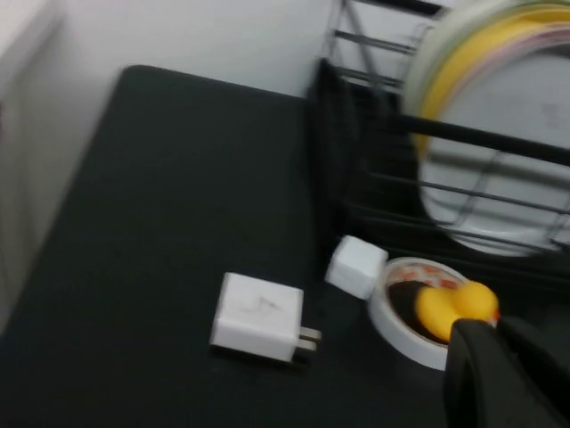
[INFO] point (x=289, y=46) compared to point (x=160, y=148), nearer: point (x=160, y=148)
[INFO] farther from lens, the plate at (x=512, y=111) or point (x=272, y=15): point (x=272, y=15)
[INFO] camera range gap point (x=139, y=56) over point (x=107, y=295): 12.9 in
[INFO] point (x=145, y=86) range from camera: 24.7 in
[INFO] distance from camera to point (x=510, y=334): 3.8 in
